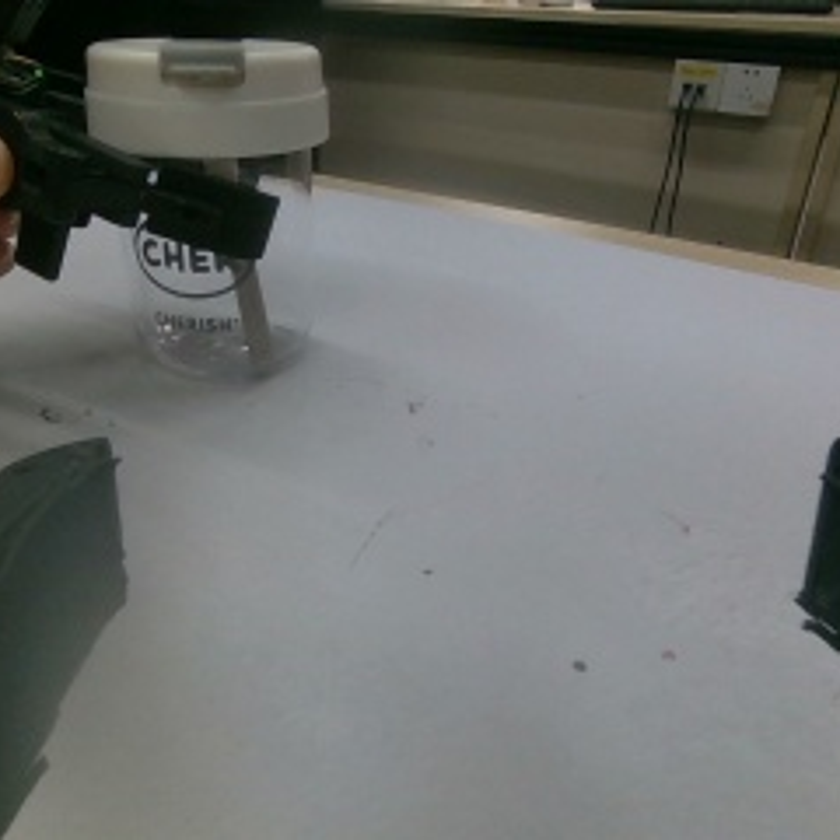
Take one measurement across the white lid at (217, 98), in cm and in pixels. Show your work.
True size ≈ 7.7 cm
Opposite edges: (85, 98), (327, 98)
Size in the image = 327 − 85 = 242 px
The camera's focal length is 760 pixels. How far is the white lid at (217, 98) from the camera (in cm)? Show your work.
Distance = focal length × true size / size in the image = 760 × 7.7 / 242 = 24.2 cm
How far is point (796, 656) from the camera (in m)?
0.180
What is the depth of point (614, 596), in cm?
19.7
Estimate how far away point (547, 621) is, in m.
0.189
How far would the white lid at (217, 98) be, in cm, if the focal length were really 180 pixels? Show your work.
Distance = focal length × true size / size in the image = 180 × 7.7 / 242 = 5.7 cm
